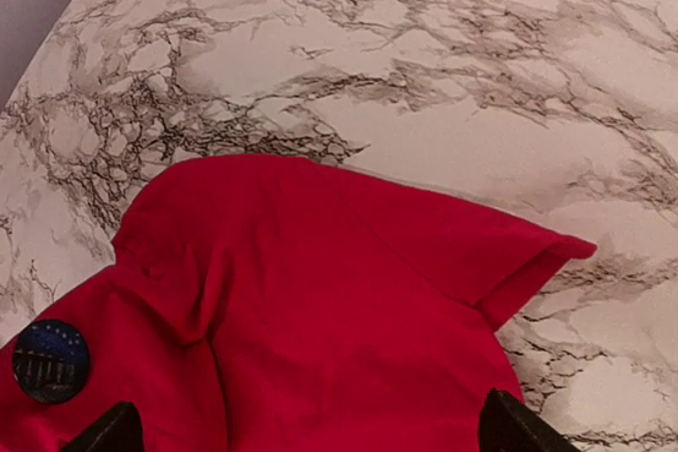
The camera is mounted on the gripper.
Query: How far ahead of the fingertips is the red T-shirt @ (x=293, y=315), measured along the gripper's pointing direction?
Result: Approx. 13 centimeters
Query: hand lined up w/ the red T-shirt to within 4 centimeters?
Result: Nope
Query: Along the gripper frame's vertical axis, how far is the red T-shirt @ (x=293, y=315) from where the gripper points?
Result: Down 7 centimeters
